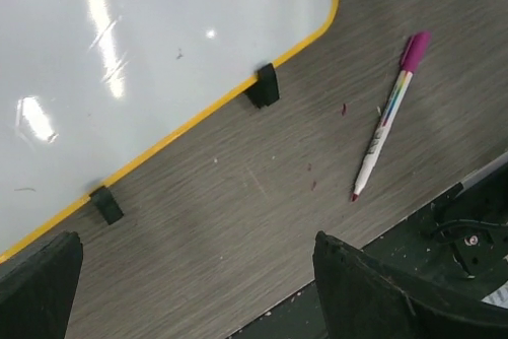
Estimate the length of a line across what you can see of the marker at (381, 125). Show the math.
Actual span ≈ 16.2 cm
Opposite edges: (353, 191), (423, 31)
Apparent span = sqrt((423 - 353)^2 + (191 - 31)^2) = 175 px
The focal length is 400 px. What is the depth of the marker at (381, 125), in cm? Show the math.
Distance from the camera = focal length * actual span / apparent span = 400 * 16.2 / 175 = 37.0 cm
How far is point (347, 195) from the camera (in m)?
0.345
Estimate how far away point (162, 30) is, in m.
0.252
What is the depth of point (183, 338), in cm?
31.0
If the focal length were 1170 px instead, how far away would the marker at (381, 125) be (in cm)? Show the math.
Distance from the camera = focal length * actual span / apparent span = 1170 * 16.2 / 175 = 108.3 cm
